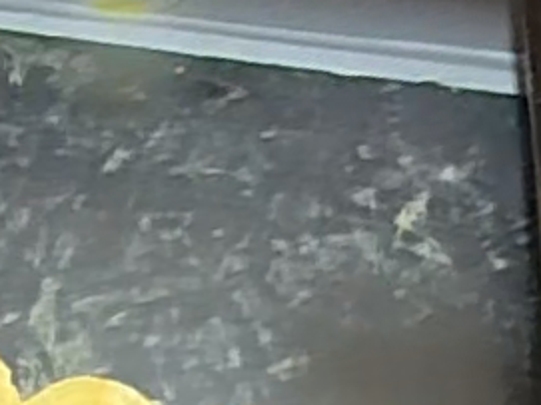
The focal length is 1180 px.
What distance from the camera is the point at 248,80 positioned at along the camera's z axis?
26.14 inches

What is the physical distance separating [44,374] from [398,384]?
168mm

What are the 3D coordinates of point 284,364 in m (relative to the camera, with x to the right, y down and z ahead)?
(0.007, 0.078, 0.569)

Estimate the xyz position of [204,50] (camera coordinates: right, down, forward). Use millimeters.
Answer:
(-38, -87, 675)

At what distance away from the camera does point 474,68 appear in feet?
2.23

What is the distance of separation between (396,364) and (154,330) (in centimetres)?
11.7

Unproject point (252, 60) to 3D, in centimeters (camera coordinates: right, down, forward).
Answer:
(-1.0, -8.1, 67.3)

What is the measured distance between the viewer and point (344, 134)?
64.7 centimetres

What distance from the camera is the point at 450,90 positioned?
66.7 cm

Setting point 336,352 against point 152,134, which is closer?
point 336,352

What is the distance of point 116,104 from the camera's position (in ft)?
2.13

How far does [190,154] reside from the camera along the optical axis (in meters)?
0.63

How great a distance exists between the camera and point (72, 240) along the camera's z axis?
0.60 meters

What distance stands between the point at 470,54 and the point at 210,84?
15.2 cm

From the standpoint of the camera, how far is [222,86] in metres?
0.66

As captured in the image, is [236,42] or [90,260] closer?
[90,260]

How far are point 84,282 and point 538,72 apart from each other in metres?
0.25

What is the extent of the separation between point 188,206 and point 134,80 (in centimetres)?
9.1

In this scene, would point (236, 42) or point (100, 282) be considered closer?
point (100, 282)

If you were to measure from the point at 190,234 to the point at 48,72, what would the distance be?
13.6 centimetres

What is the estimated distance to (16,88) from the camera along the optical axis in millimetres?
654
